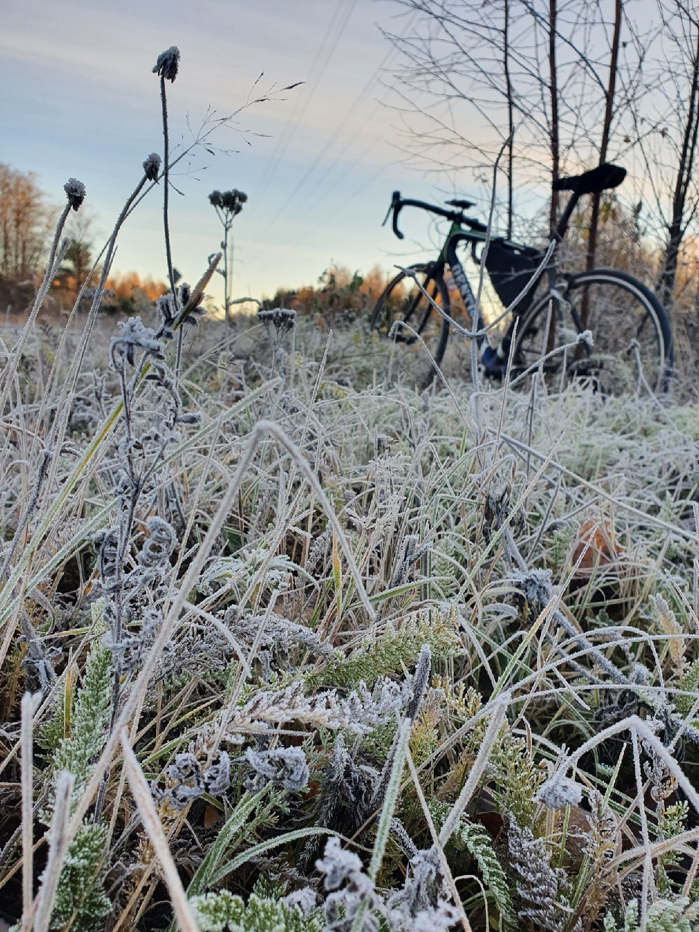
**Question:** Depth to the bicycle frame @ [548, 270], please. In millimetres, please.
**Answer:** 3206 millimetres

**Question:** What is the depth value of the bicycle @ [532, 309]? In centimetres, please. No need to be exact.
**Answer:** 330 centimetres

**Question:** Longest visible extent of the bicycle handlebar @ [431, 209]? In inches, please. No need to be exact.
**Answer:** 17 inches

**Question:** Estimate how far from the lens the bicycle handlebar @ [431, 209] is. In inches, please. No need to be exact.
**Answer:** 143 inches

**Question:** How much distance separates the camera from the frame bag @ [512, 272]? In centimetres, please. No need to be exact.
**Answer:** 337 centimetres

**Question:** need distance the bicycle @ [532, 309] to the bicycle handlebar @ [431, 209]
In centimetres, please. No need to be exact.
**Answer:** 69 centimetres

